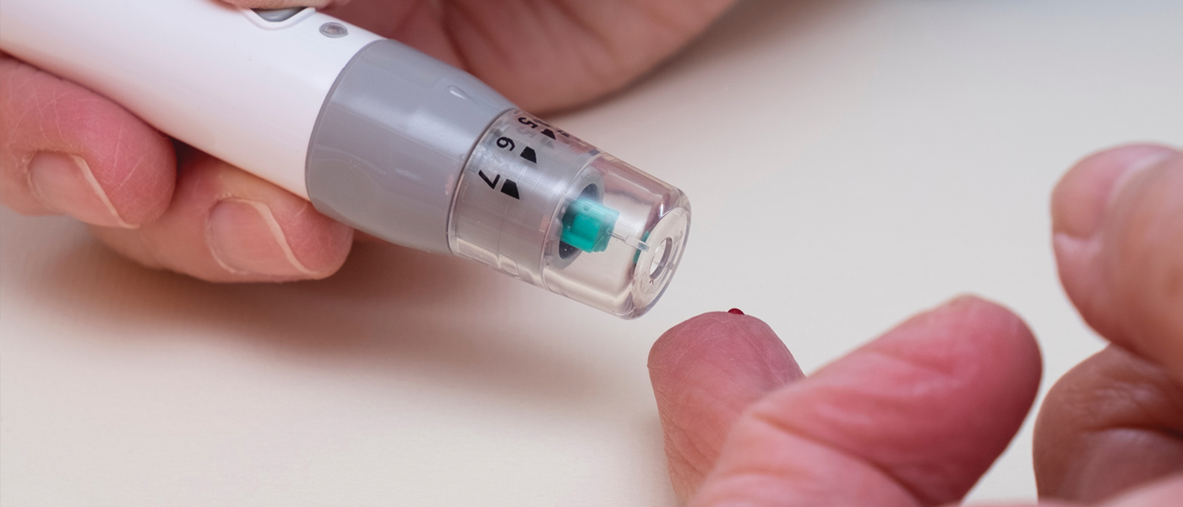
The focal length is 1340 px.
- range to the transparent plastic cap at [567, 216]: 0.127 m
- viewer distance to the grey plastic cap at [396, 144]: 0.127 m
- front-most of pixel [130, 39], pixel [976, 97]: pixel [130, 39]
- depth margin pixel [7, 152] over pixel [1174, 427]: 0.033 m
